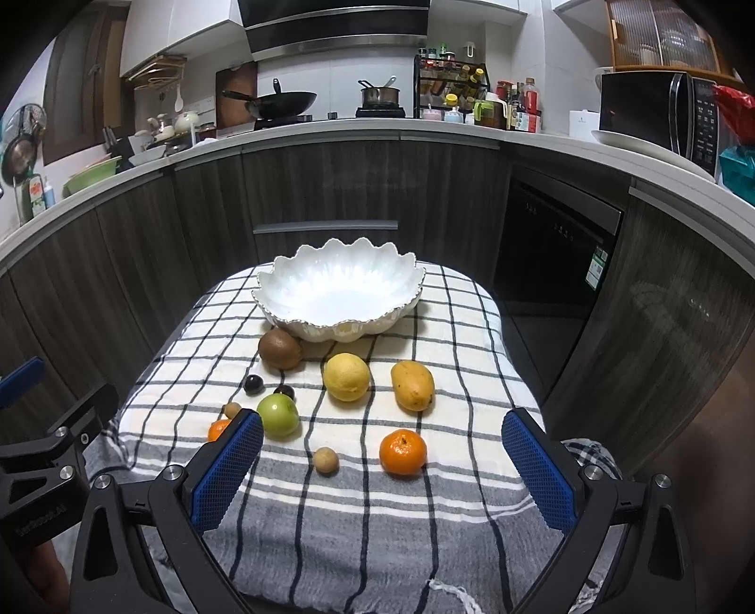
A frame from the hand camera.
**Looking through the camera, how would the checked cloth located at [360, 538] have to move, left/right, up/down and forward/back, to end up at the white scalloped bowl located at [336, 291]?
(a) 2.6 in to the right, then 10.1 in down, then 13.1 in forward
(b) 2.6 in to the left, then 10.1 in down, then 13.1 in forward
(c) 2.6 in to the right, then 10.1 in up, then 13.1 in forward
(d) 2.6 in to the left, then 10.1 in up, then 13.1 in forward**
(d) 2.6 in to the left, then 10.1 in up, then 13.1 in forward

**To reach the green apple, which is stationary, would the white scalloped bowl located at [336, 291] move closer to the camera or farther from the camera?
(a) closer
(b) farther**
(a) closer

**If the kiwi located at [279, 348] were pushed to the checked cloth located at [360, 538], would it move closer to the viewer or farther from the viewer?
(a) closer
(b) farther**
(a) closer

**From what you can see, is the lemon narrow enough to fit between fingers opened to 4 in?
(a) No
(b) Yes**
(b) Yes

**i want the green apple located at [279, 414] where the lemon located at [344, 374] is. how far left/right, up/down and forward/back in camera terms?
(a) 2.6 in to the left, then 1.5 in up, then 1.5 in forward
(b) 2.6 in to the right, then 1.5 in down, then 1.5 in forward
(c) 2.6 in to the left, then 1.5 in down, then 1.5 in forward
(d) 2.6 in to the right, then 1.5 in up, then 1.5 in forward**
(d) 2.6 in to the right, then 1.5 in up, then 1.5 in forward

